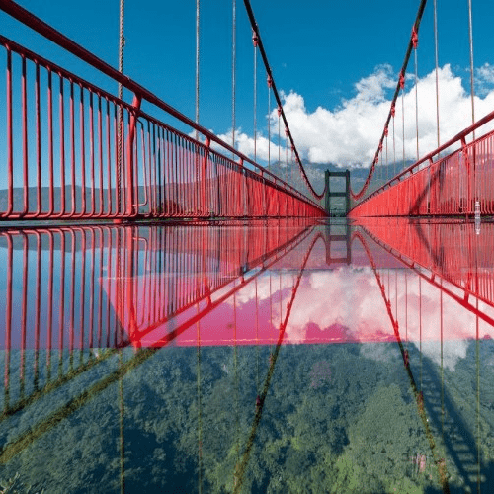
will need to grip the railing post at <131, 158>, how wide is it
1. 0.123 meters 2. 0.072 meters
2
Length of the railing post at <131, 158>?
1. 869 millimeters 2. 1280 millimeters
2
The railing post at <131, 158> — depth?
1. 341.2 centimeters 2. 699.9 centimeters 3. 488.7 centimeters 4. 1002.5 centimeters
3
